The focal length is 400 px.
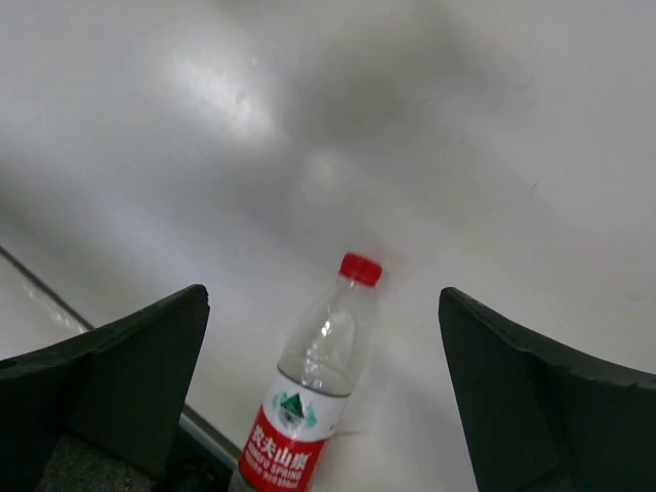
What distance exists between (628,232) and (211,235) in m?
0.352

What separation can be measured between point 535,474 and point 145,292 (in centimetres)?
35.4

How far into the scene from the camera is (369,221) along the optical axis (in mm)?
344

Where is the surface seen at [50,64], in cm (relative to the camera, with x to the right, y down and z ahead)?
(-26.2, -16.3, 36.3)

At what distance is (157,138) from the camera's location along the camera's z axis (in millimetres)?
357

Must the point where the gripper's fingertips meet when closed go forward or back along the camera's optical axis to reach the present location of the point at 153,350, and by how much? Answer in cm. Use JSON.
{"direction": "back", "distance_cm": 4.4}

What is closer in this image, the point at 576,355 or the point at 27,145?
the point at 576,355

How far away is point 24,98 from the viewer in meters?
0.366

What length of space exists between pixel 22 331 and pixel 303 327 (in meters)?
0.265

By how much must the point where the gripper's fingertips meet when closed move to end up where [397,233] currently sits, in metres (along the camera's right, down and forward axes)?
(0.057, -0.027, 0.193)

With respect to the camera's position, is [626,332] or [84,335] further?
[626,332]

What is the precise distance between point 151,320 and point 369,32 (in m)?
0.317

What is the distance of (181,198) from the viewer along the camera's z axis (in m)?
0.356

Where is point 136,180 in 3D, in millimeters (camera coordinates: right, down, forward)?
(-180, -56, 359)

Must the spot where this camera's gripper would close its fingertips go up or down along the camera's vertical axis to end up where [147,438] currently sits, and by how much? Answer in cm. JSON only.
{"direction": "down", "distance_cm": 3.1}

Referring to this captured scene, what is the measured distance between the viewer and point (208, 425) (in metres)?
0.360

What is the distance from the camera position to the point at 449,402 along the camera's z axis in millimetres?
342

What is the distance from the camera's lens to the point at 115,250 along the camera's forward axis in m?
0.362

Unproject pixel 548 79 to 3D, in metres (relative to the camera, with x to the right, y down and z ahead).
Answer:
(0.175, -0.135, 0.329)

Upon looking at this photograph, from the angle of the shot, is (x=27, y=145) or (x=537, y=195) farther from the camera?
(x=27, y=145)

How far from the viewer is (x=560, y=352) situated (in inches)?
3.39

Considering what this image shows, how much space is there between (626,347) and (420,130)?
24.8cm

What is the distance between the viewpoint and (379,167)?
1.122ft

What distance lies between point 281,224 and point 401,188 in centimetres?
10.7

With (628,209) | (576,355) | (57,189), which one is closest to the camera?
(576,355)

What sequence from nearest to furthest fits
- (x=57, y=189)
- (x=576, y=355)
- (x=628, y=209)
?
(x=576, y=355), (x=628, y=209), (x=57, y=189)

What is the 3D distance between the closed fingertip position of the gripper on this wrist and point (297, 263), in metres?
0.202
